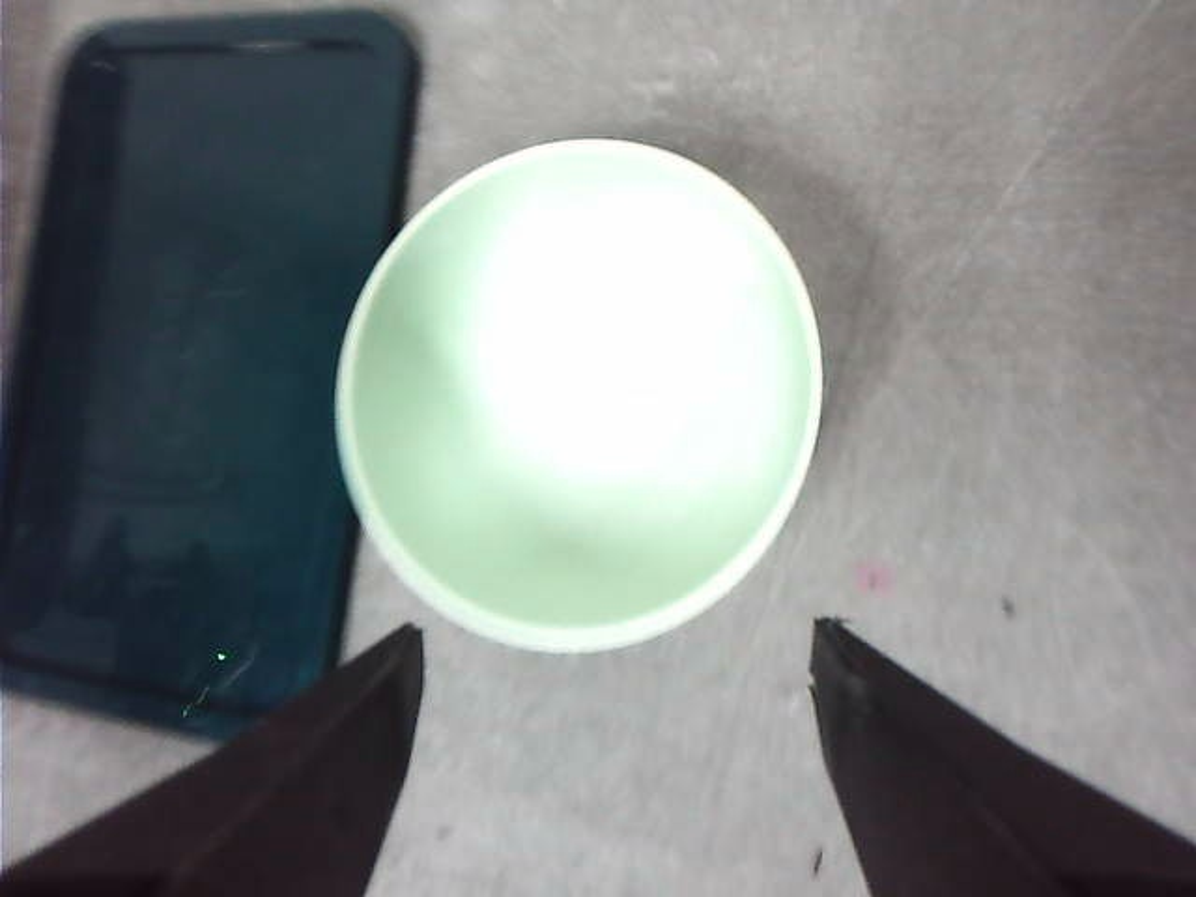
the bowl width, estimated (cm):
13.7
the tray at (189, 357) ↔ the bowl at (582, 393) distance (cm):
15.4
